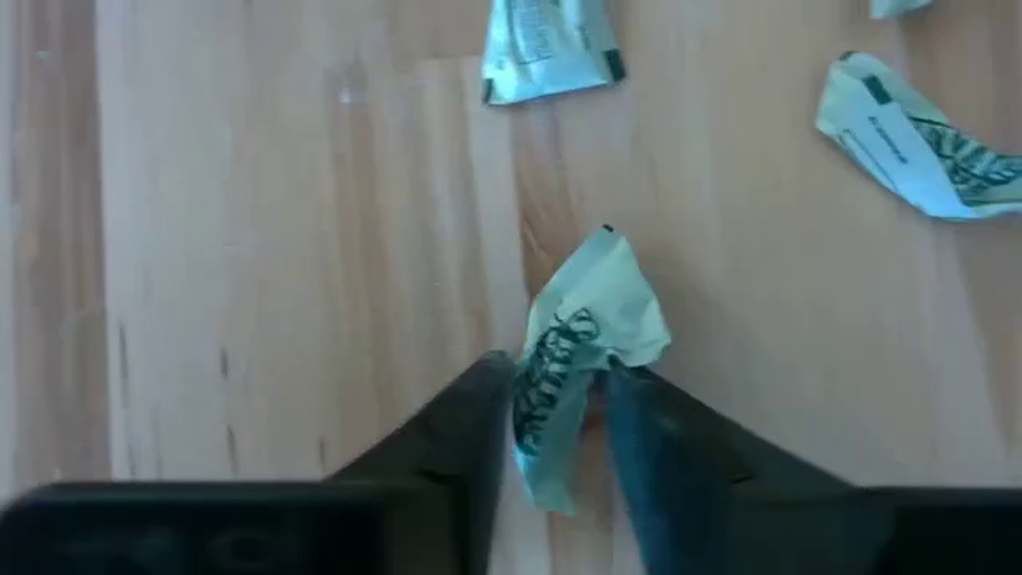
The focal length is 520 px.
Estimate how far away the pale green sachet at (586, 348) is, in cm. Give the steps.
Real size ~ 4.4 cm
Opposite edges: (519, 467), (636, 260)
Size in the image = sqrt((636 - 519)**2 + (467 - 260)**2) = 238 px
Depth = focal length * real size / size in the image = 520 * 4.4 / 238 = 9.6 cm
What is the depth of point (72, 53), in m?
0.107
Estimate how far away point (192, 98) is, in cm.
10.8
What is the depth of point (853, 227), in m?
0.114
